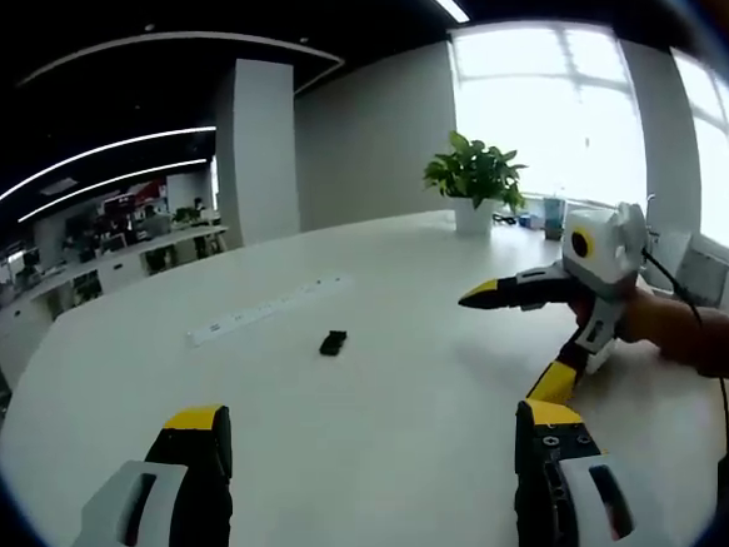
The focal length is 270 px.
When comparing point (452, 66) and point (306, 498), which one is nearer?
point (306, 498)

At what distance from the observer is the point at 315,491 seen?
115mm

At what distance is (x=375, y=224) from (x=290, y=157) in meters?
2.104

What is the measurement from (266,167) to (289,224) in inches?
27.36

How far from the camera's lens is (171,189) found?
14.445 ft

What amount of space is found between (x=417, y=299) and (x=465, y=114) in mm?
2465

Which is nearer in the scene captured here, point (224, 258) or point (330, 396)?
point (330, 396)

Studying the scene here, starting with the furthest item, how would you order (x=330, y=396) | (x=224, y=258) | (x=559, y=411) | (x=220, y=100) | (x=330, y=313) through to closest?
(x=220, y=100)
(x=224, y=258)
(x=330, y=313)
(x=330, y=396)
(x=559, y=411)

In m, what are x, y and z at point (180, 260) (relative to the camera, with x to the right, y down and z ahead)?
(-3.115, -0.243, 3.707)

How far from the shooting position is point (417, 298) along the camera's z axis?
383 mm

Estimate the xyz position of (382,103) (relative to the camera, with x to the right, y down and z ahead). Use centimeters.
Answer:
(19.0, -191.3, 253.0)

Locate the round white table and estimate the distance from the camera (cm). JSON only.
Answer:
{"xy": [368, 458], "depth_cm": 13.9}

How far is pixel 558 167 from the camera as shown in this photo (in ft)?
5.360

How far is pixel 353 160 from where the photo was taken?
9.869 feet

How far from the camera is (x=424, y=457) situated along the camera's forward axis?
137 mm

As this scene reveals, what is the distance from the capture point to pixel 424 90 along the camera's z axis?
2183 millimetres

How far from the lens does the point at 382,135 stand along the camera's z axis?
2.661 meters

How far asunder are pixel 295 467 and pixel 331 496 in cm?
3.3
